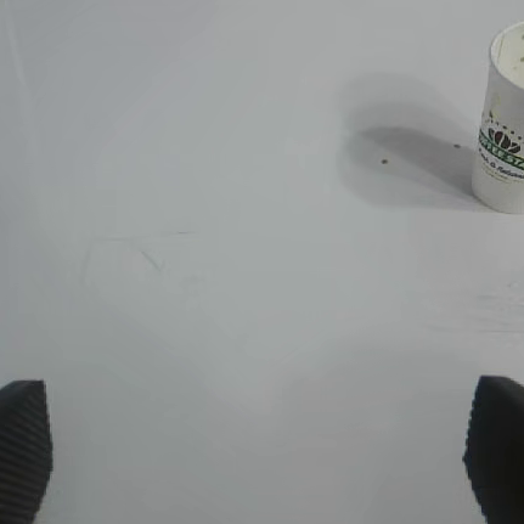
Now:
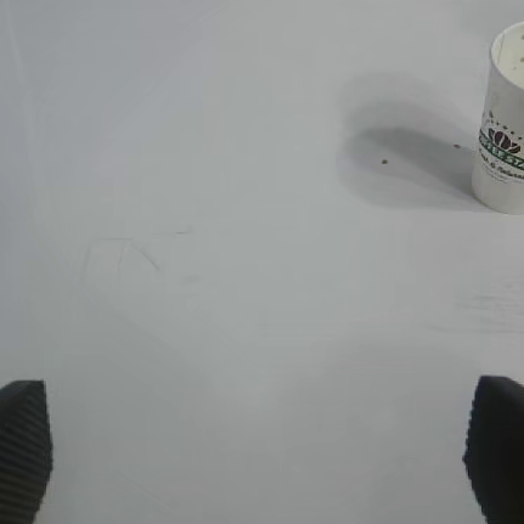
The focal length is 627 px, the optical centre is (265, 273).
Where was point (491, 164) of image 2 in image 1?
[491, 164]
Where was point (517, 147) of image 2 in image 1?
[517, 147]
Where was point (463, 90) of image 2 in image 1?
[464, 89]
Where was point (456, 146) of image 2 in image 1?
[456, 146]
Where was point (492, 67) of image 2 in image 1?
[492, 67]
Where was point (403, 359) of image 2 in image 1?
[402, 359]
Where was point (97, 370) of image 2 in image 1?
[97, 370]
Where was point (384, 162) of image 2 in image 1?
[384, 161]
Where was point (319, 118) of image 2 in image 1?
[319, 118]
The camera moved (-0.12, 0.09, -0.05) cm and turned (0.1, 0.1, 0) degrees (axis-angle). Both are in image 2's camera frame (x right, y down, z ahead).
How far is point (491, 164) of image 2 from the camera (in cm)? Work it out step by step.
In image 1: (491, 164)
Lens distortion: small
With the camera's turn undone = (491, 164) rotated by (-0.1, -0.1, 0) degrees = (490, 165)
Disparity in x = 490 - 491 = -1 px, too small to triangulate
Estimated depth ≈ 43.9 cm
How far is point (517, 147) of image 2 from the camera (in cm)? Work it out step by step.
In image 1: (517, 147)
Lens distortion: small
With the camera's turn undone = (517, 147) rotated by (-0.1, -0.1, 0) degrees = (516, 148)
Disparity in x = 516 - 517 = -1 px, too small to triangulate
Estimated depth ≈ 41.0 cm
